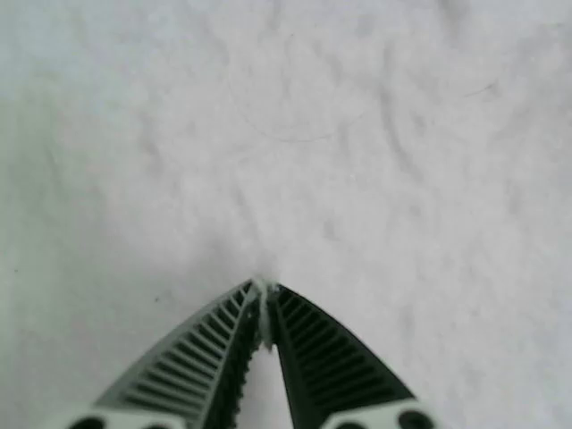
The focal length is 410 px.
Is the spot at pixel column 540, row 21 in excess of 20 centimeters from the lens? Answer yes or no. no
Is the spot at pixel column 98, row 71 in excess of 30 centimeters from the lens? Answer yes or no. no
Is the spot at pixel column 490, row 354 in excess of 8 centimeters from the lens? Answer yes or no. yes
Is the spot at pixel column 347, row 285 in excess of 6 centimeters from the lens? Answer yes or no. yes
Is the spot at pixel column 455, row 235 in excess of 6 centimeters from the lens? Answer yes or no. yes
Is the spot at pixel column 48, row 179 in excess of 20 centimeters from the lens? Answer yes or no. no
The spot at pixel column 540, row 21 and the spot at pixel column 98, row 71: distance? about 16.3 centimeters
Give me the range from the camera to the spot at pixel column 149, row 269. about 14.9 centimeters
